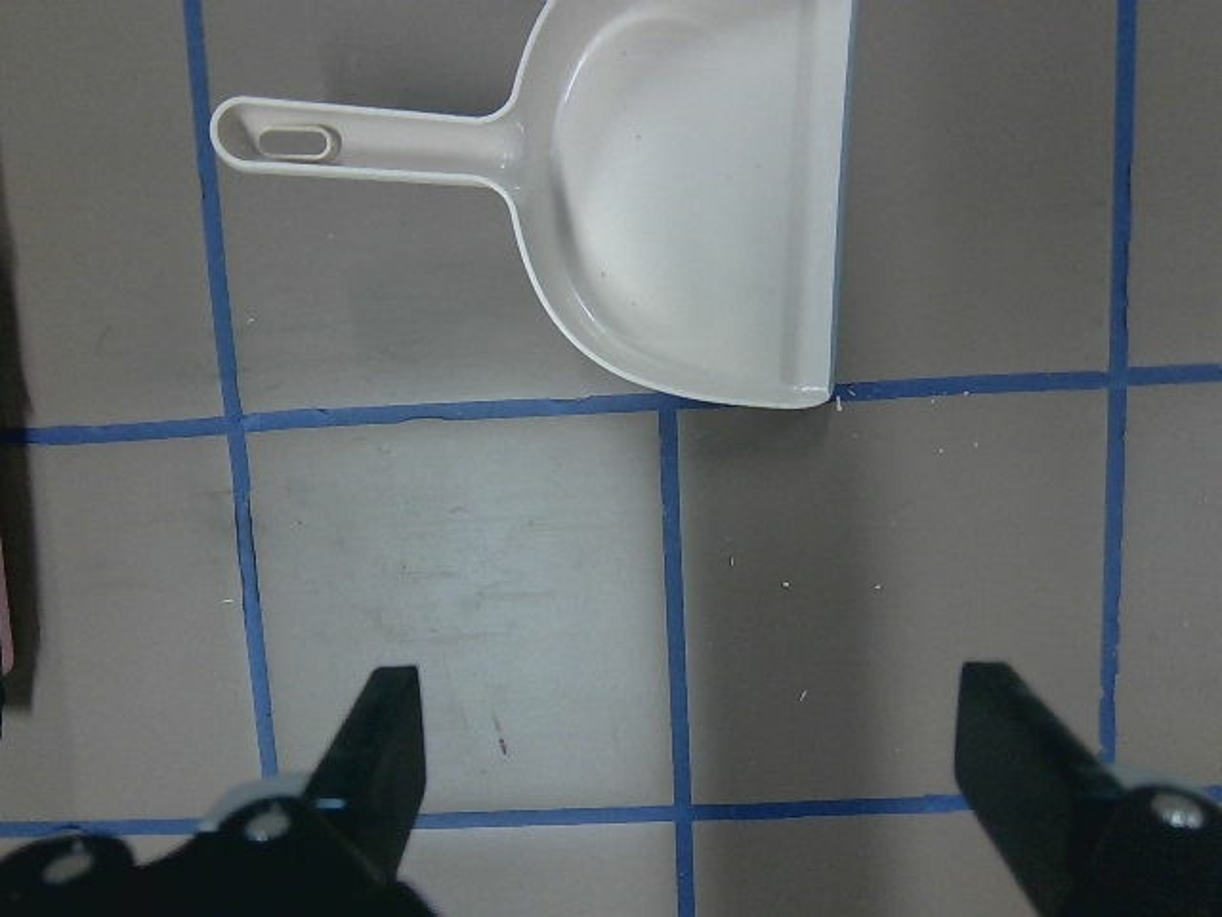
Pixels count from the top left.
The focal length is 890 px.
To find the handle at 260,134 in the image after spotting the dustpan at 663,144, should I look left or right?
left
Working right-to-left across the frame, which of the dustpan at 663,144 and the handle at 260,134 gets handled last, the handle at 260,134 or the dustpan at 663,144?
the handle
